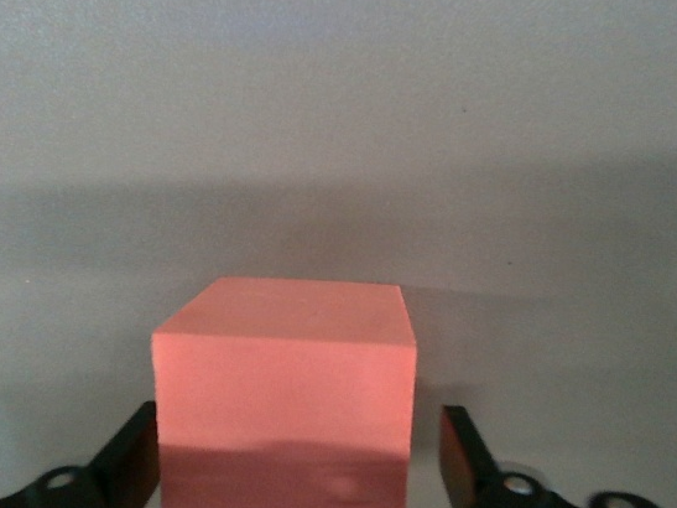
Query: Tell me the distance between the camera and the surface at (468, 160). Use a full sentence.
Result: The surface at (468, 160) appears at a camera distance of 15.0 cm.
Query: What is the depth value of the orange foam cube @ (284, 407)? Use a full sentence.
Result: The depth of the orange foam cube @ (284, 407) is 11.2 cm.
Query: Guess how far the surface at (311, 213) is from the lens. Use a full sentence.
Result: Judging by eye, the surface at (311, 213) is 15.8 cm from the camera.
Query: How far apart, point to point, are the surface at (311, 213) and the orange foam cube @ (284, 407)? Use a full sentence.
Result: As the crow flies, the surface at (311, 213) to the orange foam cube @ (284, 407) is 6.7 cm.
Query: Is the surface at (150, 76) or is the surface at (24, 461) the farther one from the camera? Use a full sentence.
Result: Between the surface at (150, 76) and the surface at (24, 461), the more distant from the lens is the surface at (24, 461).
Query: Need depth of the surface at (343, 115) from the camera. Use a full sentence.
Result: The surface at (343, 115) has a depth from the camera of 14.6 cm.
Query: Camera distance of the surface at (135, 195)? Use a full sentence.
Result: Relative to the camera, the surface at (135, 195) sits at a depth of 16.0 cm.
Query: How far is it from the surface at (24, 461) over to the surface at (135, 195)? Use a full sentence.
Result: The estimated distance from the surface at (135, 195) to the surface at (24, 461) is 13.8 cm.
